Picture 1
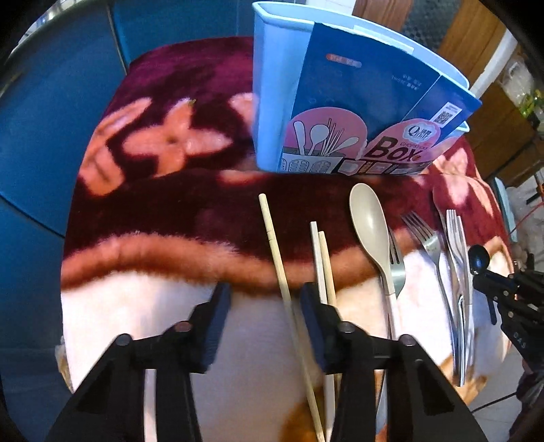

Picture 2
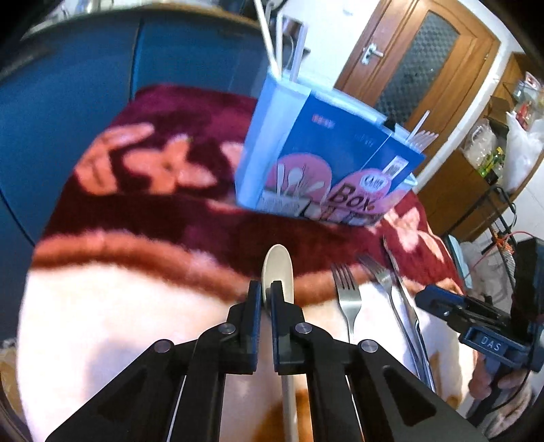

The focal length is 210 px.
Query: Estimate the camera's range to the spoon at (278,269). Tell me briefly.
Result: Measured from the camera, the spoon at (278,269) is 13 centimetres away.
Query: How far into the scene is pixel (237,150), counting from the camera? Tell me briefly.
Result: Seen from the camera, pixel (237,150) lies at a depth of 24 centimetres.
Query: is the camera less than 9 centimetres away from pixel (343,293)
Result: No.
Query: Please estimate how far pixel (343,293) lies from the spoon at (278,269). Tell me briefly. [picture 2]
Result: The actual distance between pixel (343,293) and the spoon at (278,269) is close to 6 centimetres.
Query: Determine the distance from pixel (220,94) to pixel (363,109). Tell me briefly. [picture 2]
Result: As the crow flies, pixel (220,94) to pixel (363,109) is 30 centimetres.
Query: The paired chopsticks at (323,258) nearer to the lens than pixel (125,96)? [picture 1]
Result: Yes.
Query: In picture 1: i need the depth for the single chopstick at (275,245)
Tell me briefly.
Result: The single chopstick at (275,245) lies at roughly 13 centimetres from the camera.
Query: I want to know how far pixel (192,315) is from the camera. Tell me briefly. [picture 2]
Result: In camera coordinates, pixel (192,315) has a depth of 12 centimetres.
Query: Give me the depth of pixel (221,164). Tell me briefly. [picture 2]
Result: Looking through the camera, pixel (221,164) is about 22 centimetres away.
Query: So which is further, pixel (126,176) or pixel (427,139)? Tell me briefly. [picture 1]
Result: Out of pixel (126,176) and pixel (427,139), the one further from the camera is pixel (126,176).
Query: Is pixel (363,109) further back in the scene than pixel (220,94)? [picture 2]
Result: No.
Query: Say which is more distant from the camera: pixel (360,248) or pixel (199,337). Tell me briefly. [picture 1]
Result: Comparing how far pixel (360,248) and pixel (199,337) are from the camera, the farther is pixel (360,248).
